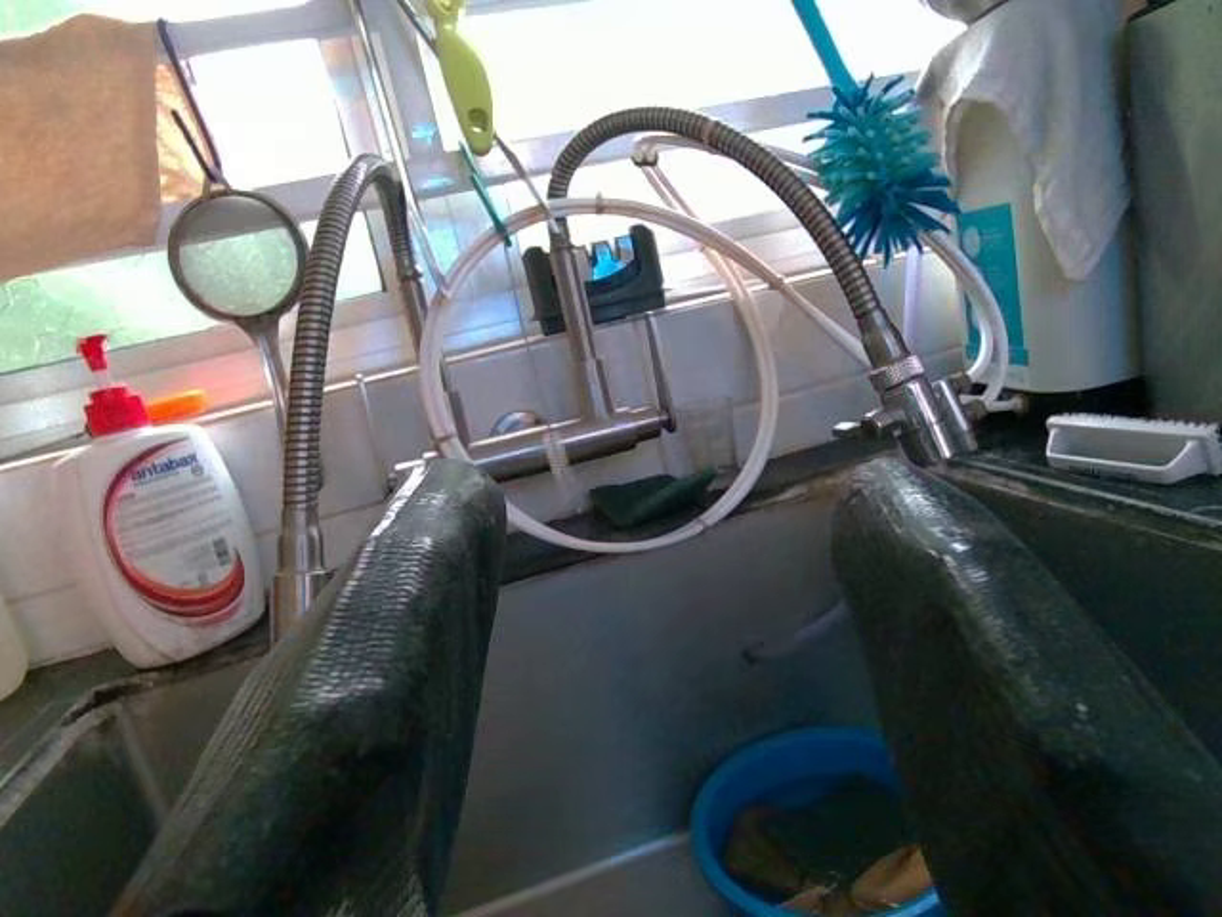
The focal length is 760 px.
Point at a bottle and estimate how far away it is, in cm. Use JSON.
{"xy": [163, 554], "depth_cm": 41.9}
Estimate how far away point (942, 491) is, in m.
0.088
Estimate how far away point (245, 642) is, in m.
0.434
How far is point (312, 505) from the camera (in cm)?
30.8
